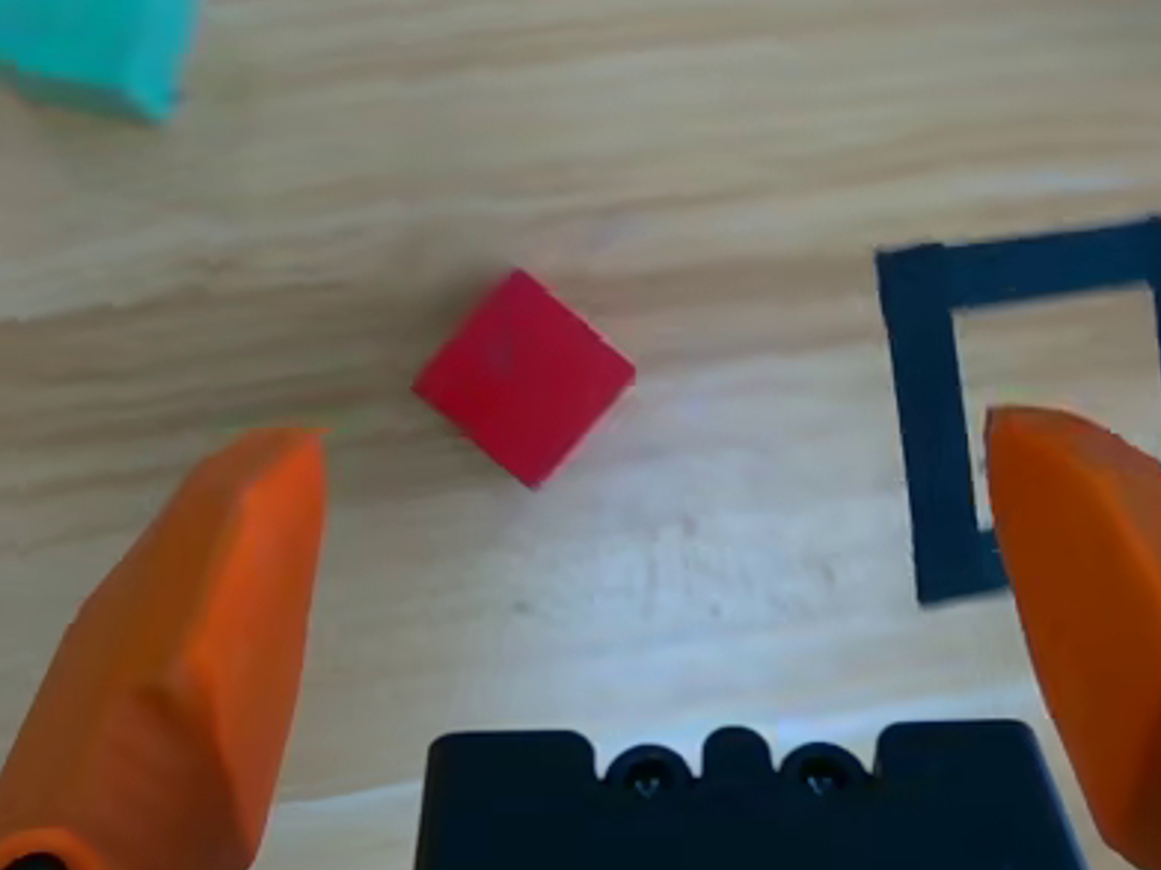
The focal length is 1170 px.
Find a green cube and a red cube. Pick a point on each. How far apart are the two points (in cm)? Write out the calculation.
Green cube: pixel (75, 1), depth ≈ 27.2 cm
Red cube: pixel (521, 372), depth ≈ 28.4 cm
Offset across the image ≈ 13.5 cm
Depth offset = 28.4 - 27.2 = 1.2 cm
Straight-line distance = sqrt(offset across the image^2 + depth offset^2) = sqrt(13.5^2 + 1.2^2) = 13.6 cm
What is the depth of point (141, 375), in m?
0.315
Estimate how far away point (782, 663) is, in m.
0.333
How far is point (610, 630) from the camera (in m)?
0.328
